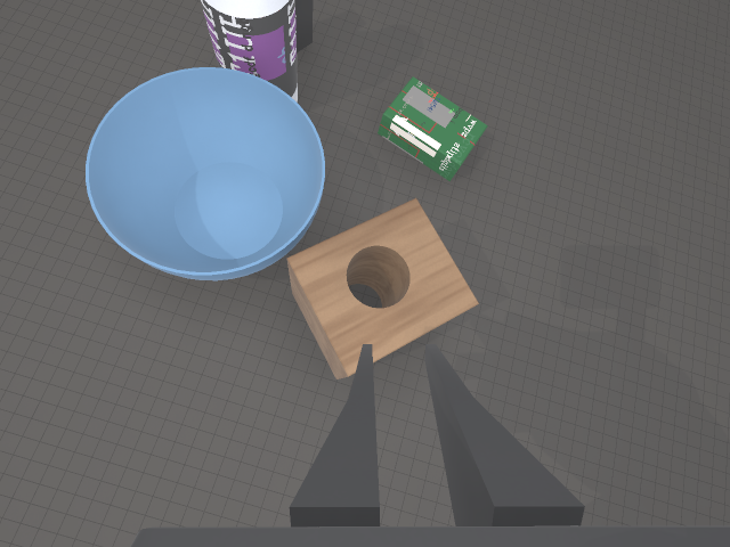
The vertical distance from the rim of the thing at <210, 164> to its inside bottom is 5.2 centimetres.
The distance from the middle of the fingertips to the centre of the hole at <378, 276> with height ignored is 3.5 centimetres.
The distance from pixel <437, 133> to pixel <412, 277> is 11.9 centimetres.
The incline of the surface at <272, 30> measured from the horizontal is 90°.
